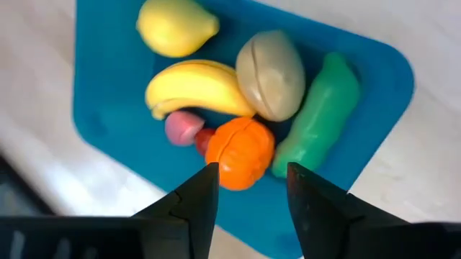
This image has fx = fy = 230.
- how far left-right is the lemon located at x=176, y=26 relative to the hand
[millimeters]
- left 46 mm
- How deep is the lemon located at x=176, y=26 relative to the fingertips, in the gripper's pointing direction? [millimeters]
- 67 mm
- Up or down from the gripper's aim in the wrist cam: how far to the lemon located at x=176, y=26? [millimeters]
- up 68 mm
